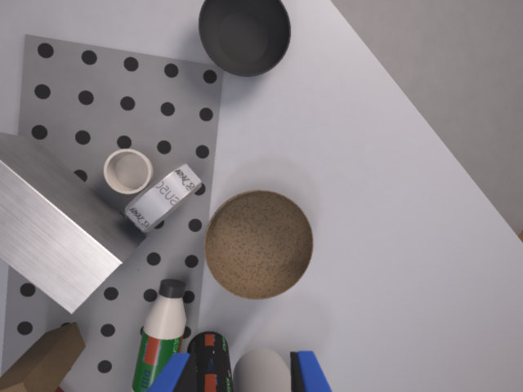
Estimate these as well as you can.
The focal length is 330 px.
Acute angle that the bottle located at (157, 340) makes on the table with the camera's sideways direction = 78°
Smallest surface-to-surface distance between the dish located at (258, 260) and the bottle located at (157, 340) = 3.6 cm
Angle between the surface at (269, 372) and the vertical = 3°
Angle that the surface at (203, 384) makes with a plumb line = 0°
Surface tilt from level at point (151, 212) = 20°
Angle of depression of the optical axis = 80°
